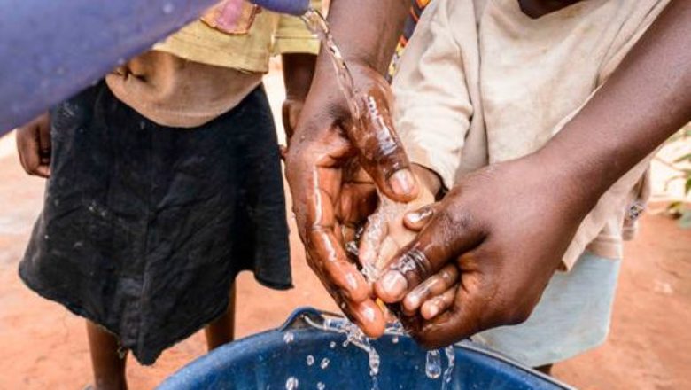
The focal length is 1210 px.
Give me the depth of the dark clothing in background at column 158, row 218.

161.4 centimeters

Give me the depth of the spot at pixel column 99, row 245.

165.3 centimeters

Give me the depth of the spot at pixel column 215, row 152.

161.3 centimeters

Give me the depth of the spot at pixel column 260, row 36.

156.5 centimeters

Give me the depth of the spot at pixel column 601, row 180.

118.8 centimeters

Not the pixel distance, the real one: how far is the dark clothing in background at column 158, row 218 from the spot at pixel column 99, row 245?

10.1 centimeters

